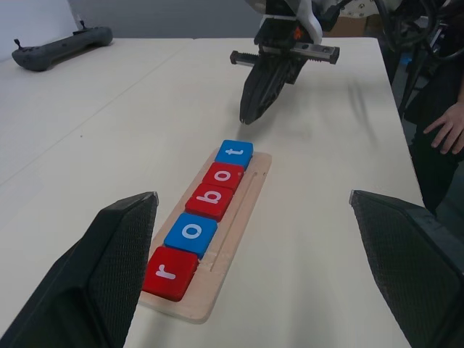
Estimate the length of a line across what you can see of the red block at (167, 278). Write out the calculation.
True span: about 3.1 cm
Edge pixels: (162, 296), (177, 250)
Span in pixels = sqrt((177 - 162)^2 + (296 - 250)^2) = 48 px
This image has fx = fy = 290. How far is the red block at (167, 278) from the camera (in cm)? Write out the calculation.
Distance from the camera = focal length * true span / span in pixels = 290 * 3.1 / 48 = 18.7 cm
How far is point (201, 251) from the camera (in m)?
0.189
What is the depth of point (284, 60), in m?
0.278
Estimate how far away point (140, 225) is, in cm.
8.8
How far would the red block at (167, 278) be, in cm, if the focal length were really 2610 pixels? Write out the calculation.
Distance from the camera = focal length * true span / span in pixels = 2610 * 3.1 / 48 = 168.6 cm
